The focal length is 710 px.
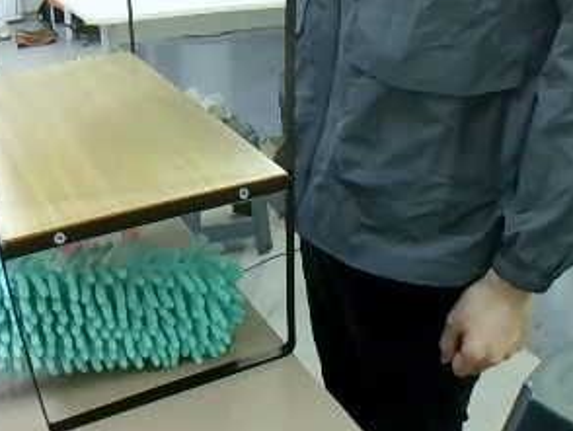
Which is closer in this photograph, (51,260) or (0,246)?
(0,246)

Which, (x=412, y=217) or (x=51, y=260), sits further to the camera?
(x=412, y=217)

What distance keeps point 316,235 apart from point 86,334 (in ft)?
1.083

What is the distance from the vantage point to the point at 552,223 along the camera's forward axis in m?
0.579

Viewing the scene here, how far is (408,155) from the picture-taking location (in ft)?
2.168

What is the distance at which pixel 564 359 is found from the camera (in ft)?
4.041

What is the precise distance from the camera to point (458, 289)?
2.414 feet

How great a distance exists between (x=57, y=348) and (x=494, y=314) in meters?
0.396

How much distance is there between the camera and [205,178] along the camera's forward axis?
0.490 meters

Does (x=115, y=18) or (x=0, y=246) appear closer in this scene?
(x=0, y=246)

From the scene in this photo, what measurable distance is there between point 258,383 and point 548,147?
312 millimetres

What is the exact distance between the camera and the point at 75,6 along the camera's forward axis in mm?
1935

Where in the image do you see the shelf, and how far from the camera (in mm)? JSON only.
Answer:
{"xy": [114, 139], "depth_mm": 555}

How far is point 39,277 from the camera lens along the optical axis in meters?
0.502

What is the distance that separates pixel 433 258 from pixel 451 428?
0.299m

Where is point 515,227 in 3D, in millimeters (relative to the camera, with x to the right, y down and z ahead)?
(204, 9, 606)

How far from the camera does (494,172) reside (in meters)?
0.649

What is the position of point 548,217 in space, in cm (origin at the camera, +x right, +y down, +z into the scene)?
(22.6, 0.0, 57.9)
